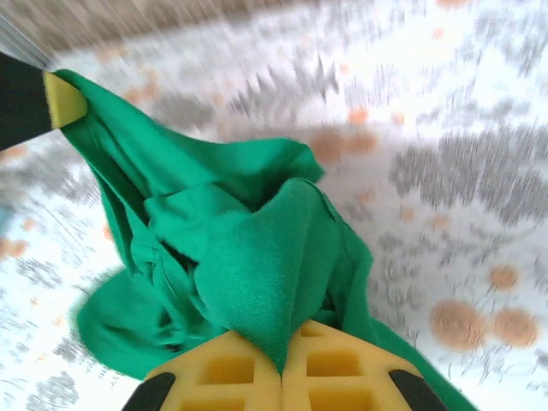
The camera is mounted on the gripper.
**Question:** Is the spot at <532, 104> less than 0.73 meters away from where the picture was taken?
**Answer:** yes

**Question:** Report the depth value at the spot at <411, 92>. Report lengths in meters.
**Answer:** about 0.380 meters

